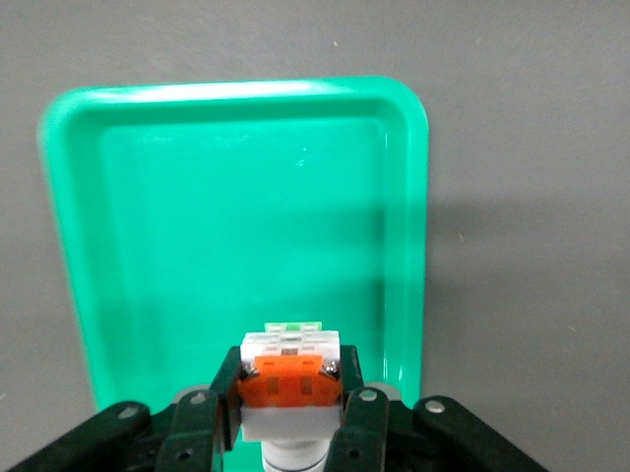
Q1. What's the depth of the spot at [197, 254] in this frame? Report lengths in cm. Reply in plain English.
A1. From where the picture was taken, the spot at [197, 254] is about 31 cm away.

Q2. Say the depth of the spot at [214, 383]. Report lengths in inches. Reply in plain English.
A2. The z-distance from the camera to the spot at [214, 383] is 5 in.

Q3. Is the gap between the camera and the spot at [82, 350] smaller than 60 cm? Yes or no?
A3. yes

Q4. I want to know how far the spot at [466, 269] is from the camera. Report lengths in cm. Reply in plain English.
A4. The depth of the spot at [466, 269] is 32 cm.

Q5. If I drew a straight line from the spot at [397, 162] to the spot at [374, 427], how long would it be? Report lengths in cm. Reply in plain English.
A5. The vector from the spot at [397, 162] to the spot at [374, 427] has a length of 21 cm.

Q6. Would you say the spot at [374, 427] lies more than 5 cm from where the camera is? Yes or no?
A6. yes

